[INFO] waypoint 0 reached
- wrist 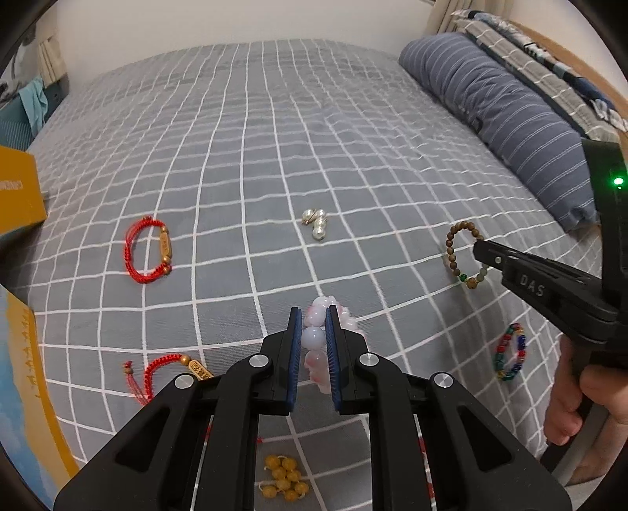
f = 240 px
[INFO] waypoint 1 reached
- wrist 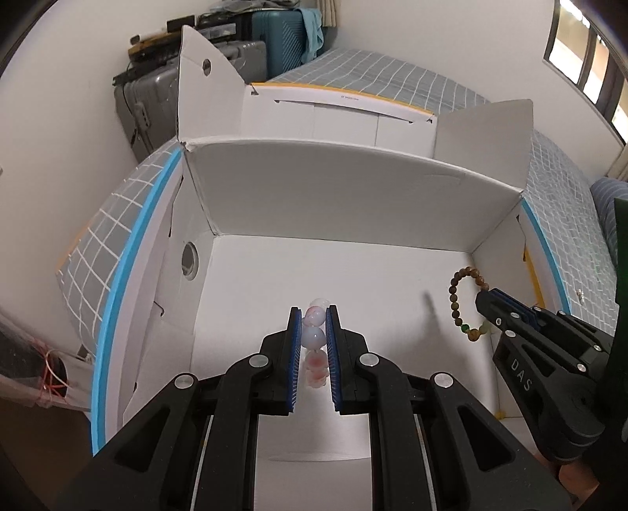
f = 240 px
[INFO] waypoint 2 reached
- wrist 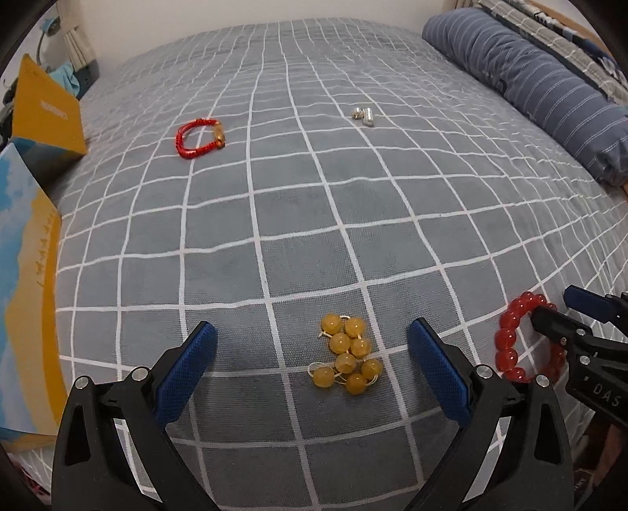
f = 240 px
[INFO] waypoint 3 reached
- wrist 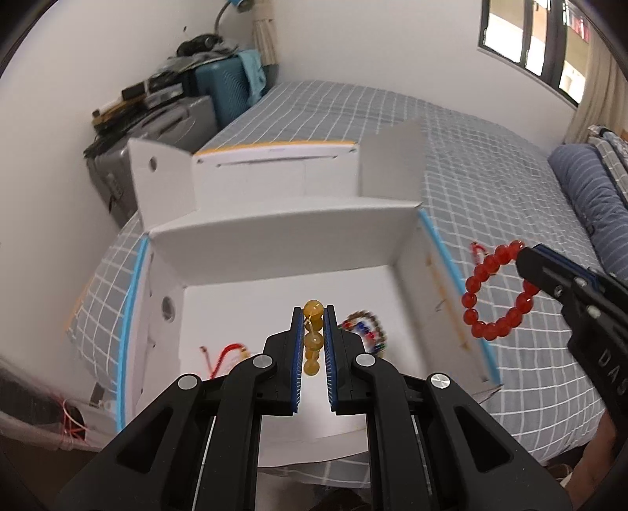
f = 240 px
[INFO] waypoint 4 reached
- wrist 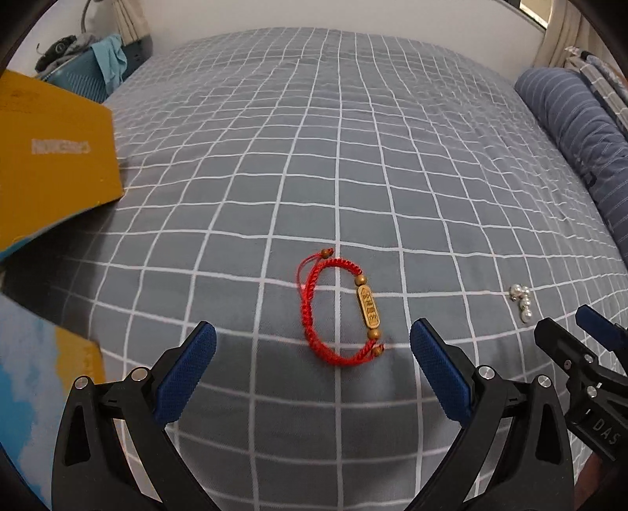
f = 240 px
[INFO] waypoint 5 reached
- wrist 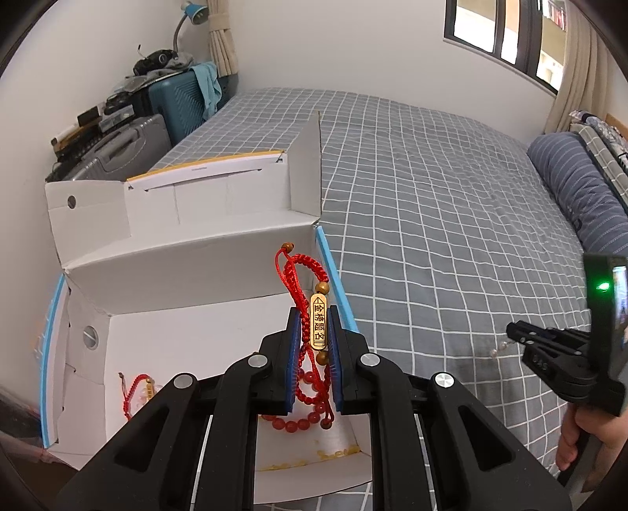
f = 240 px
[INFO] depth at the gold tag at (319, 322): 4.4 inches.
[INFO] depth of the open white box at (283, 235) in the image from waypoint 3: 10.9 inches.
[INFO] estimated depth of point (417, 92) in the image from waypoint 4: 15.3 inches.
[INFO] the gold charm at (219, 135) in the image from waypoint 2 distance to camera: 7.5 inches.
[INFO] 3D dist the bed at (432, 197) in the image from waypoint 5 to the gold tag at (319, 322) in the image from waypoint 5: 20.3 inches.
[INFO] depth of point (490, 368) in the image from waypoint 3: 6.3 inches.
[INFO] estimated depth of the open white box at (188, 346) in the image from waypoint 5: 10.3 inches.
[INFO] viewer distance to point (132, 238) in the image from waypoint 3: 14.8 inches.
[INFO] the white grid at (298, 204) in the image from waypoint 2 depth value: 5.8 inches.
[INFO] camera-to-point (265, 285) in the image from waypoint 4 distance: 6.1 inches.
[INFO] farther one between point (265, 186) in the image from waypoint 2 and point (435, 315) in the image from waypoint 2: Point (265, 186) in the image from waypoint 2.
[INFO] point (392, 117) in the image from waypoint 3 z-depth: 31.1 inches.
